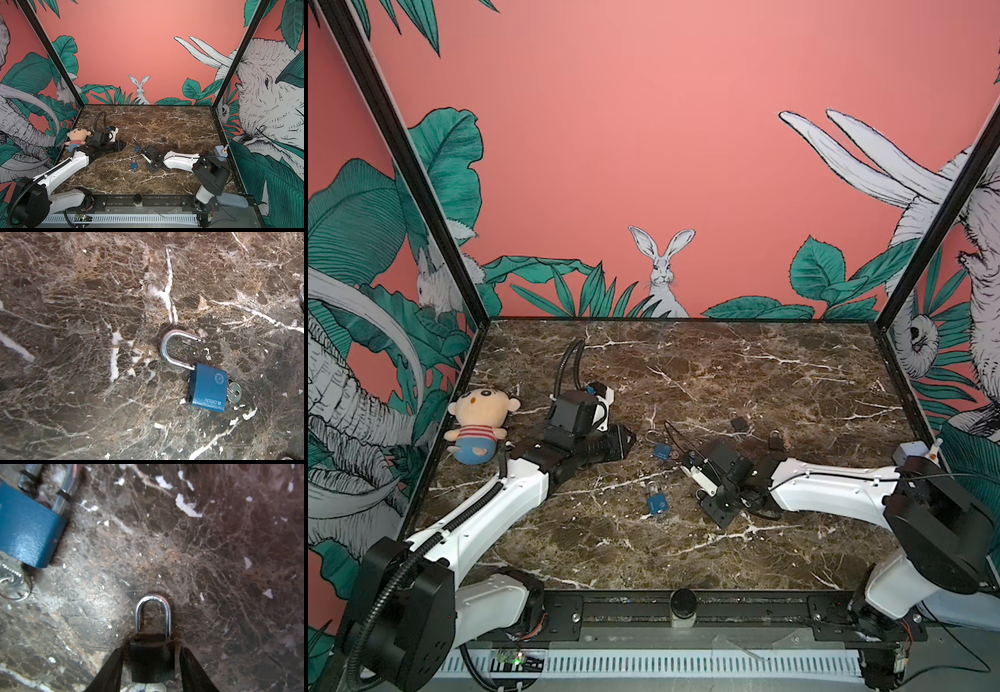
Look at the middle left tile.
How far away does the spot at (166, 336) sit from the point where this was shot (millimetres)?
~213 millimeters
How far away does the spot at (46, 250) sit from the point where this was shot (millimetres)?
~210 millimeters
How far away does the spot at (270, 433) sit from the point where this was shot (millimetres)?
~239 millimeters
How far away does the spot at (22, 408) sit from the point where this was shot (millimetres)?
~188 millimeters
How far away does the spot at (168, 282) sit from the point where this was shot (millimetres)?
~234 millimeters
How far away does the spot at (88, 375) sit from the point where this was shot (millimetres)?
~202 millimeters
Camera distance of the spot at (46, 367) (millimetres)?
~196 millimeters
